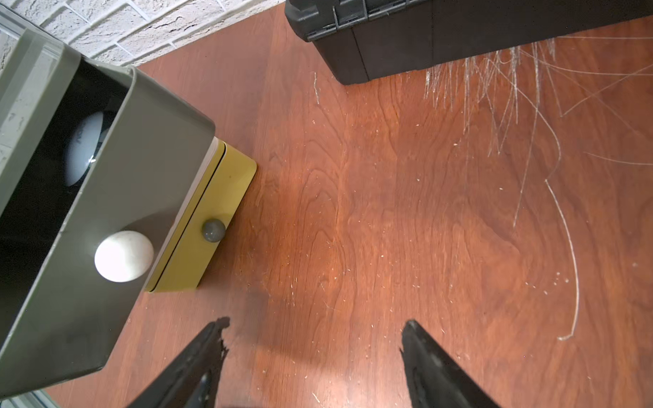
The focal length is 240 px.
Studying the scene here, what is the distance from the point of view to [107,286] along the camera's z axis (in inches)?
6.11

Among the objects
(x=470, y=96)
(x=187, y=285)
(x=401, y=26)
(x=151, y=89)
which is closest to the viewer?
(x=151, y=89)

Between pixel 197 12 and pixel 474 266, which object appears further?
pixel 197 12

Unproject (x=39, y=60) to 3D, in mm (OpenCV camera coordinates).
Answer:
(-206, -96, 158)

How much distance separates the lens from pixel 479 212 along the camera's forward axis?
0.221 metres

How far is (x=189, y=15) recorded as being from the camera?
1.409 feet

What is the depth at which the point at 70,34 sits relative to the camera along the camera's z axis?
0.471 m

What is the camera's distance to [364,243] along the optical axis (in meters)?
0.257

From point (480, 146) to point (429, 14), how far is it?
0.117 m

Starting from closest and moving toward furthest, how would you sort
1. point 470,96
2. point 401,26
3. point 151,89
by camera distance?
point 151,89
point 401,26
point 470,96

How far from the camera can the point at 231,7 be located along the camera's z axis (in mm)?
410

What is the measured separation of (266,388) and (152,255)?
0.198 m

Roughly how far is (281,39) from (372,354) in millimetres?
428

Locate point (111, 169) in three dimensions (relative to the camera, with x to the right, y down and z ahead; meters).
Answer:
(-0.127, -0.019, 0.134)

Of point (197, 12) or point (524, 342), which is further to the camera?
point (197, 12)

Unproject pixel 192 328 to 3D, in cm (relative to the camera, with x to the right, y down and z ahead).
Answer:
(-18.5, 15.9, 32.3)

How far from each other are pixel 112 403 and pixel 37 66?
44.0 centimetres

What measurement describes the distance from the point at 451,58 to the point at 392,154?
4.28 inches

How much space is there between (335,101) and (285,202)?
0.455ft

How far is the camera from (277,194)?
0.317 metres

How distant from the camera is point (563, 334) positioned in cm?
18.4

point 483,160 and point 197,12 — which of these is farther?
point 197,12

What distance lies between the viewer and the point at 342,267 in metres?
0.260
